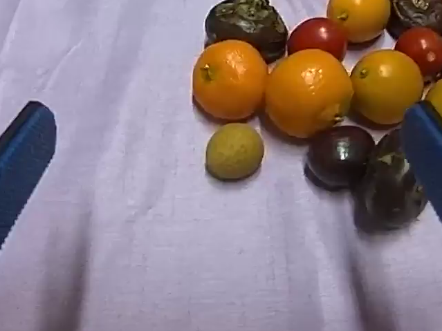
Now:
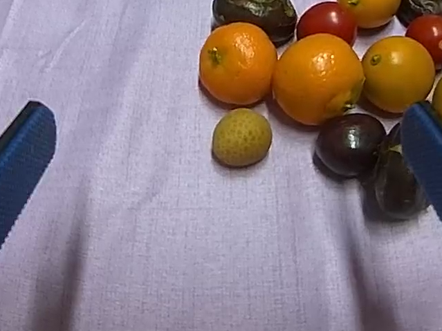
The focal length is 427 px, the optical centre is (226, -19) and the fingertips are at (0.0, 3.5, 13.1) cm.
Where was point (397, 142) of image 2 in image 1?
[387, 150]
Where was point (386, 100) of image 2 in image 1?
[375, 112]
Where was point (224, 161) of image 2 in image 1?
[218, 174]
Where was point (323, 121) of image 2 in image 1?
[313, 134]
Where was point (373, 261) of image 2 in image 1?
[365, 269]
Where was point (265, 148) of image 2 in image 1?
[258, 161]
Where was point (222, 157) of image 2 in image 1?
[216, 170]
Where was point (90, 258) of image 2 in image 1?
[88, 270]
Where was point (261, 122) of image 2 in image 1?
[253, 136]
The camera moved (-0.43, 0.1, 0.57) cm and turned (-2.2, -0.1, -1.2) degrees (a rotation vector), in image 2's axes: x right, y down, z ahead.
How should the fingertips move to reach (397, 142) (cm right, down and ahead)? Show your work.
In image 1: (387, 150)
Lens distortion: too large to triangulate
Estimated depth ≈ 14.5 cm
Right of the camera ≈ 6.5 cm
Down from the camera ≈ 6.1 cm
Offset = (right, down, depth) − fingertips = (6.5, 6.1, 14.5) − (0.0, 3.5, 13.1) = (6.5, 2.6, 1.4) cm
Would the fingertips close on that exact spot? no
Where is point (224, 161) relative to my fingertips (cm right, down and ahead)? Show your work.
In image 1: (218, 174)
Lens distortion: too large to triangulate
Estimated depth ≈ 17.0 cm
Right of the camera ≈ -0.1 cm
Down from the camera ≈ 7.6 cm
Offset = (right, down, depth) − fingertips = (-0.1, 7.6, 17.0) − (0.0, 3.5, 13.1) = (-0.1, 4.1, 3.9) cm
Would the fingertips close on that exact spot? no
